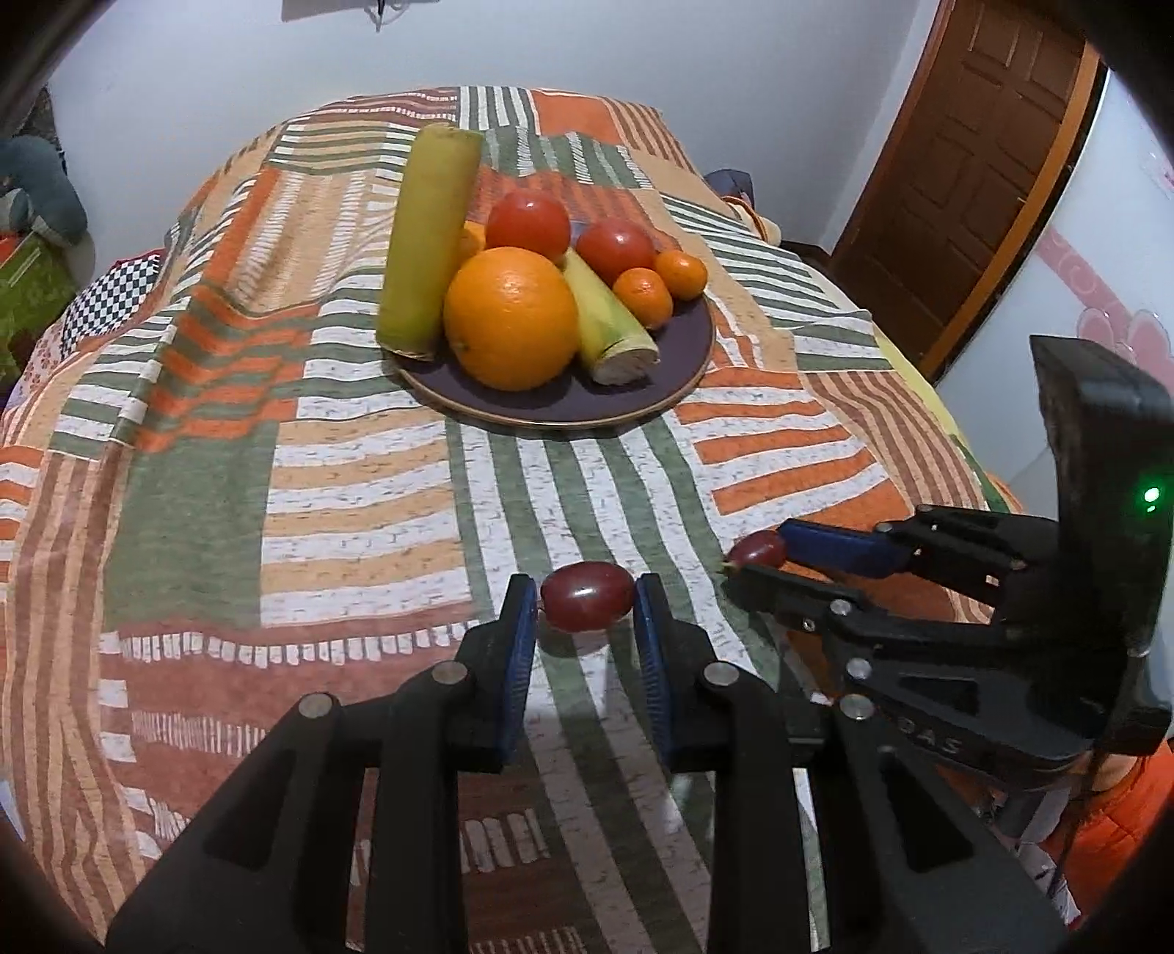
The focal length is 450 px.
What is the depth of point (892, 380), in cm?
30.4
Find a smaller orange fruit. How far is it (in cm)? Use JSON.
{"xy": [642, 289], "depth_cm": 23.2}
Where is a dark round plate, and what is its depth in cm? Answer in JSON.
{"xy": [572, 398], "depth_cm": 21.5}
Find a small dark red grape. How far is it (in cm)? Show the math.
Position in the image: (593, 594)
Endpoints: (584, 562), (592, 630)
Apparent size = √((592 - 584)² + (630 - 562)²) = 68 px
Physical size ≈ 2.0 cm
Depth = focal length · physical size / apparent size = 450 · 2.0 / 68 = 13.2 cm
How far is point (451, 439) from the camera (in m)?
0.191
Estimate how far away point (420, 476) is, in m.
0.178
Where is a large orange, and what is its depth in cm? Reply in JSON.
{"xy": [511, 316], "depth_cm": 17.3}
